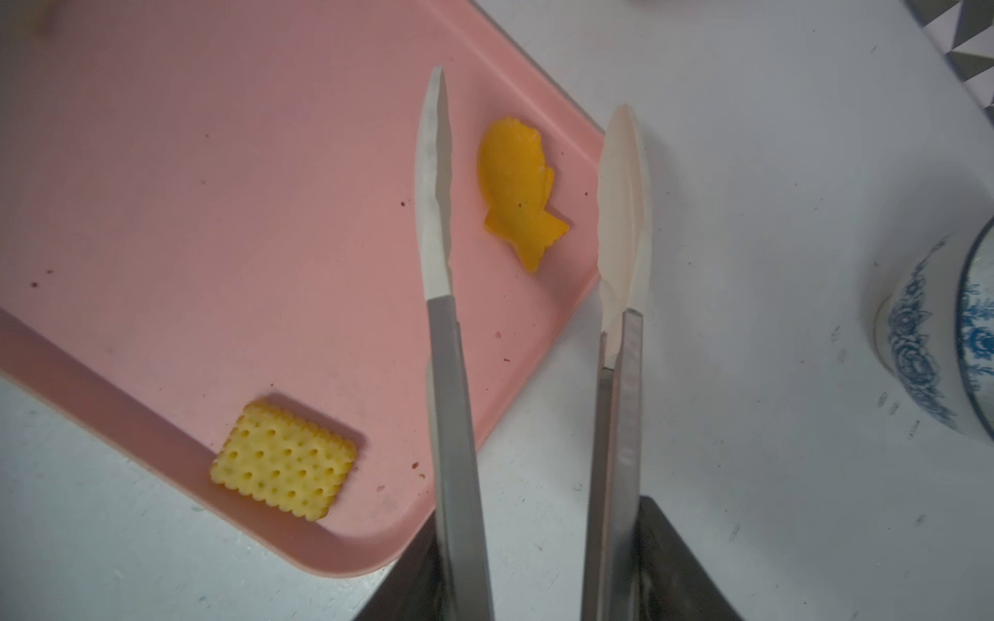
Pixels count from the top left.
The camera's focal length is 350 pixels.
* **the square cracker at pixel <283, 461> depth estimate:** 0.142 m
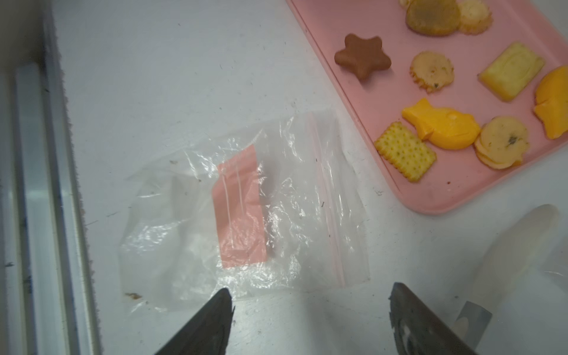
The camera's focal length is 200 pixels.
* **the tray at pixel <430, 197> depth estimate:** 0.172 m
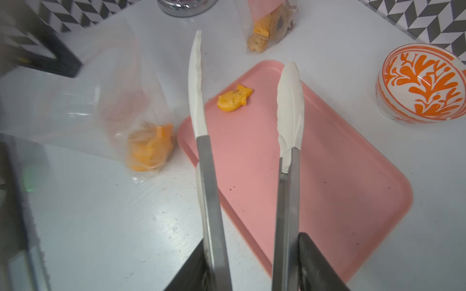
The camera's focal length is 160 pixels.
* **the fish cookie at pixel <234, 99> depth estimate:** 0.280 m
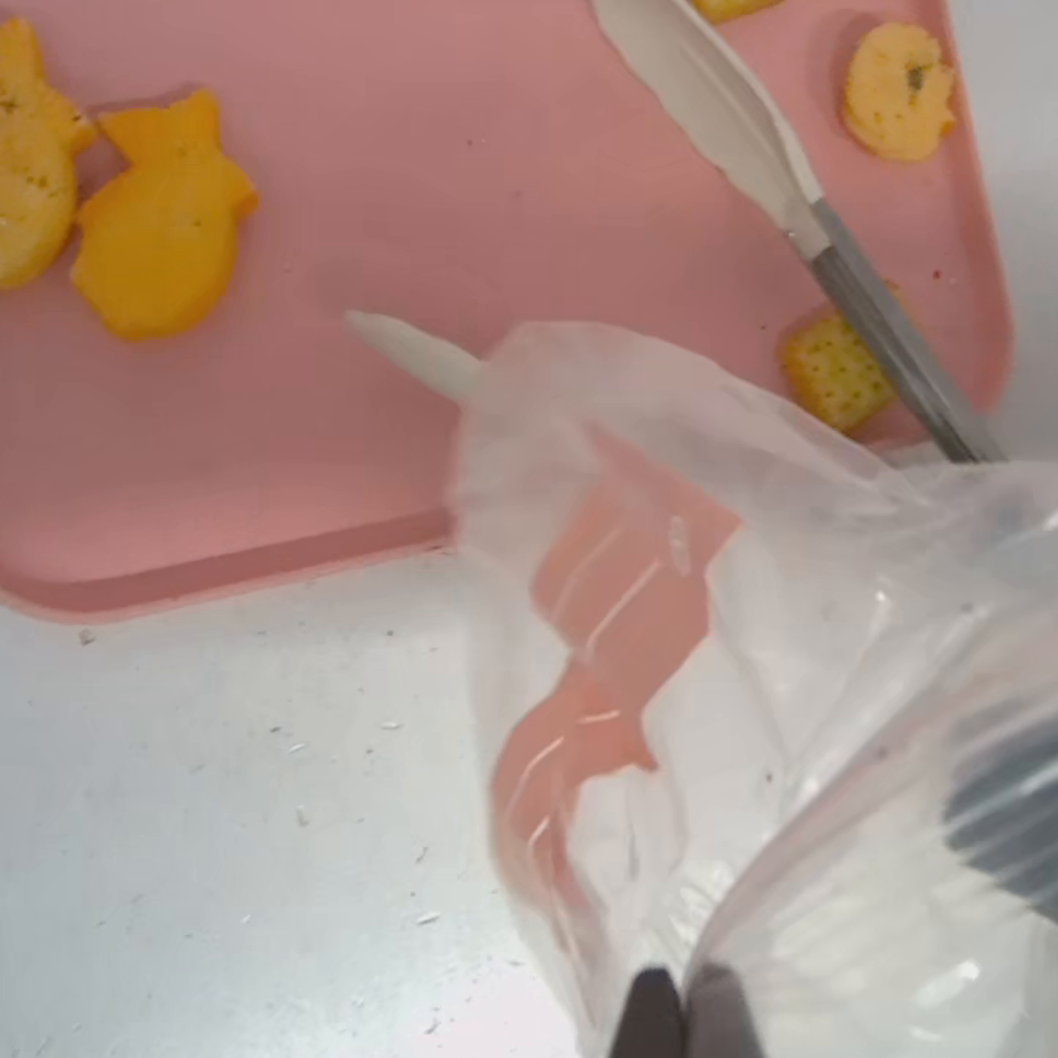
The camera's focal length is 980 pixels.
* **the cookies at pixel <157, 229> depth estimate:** 0.243 m
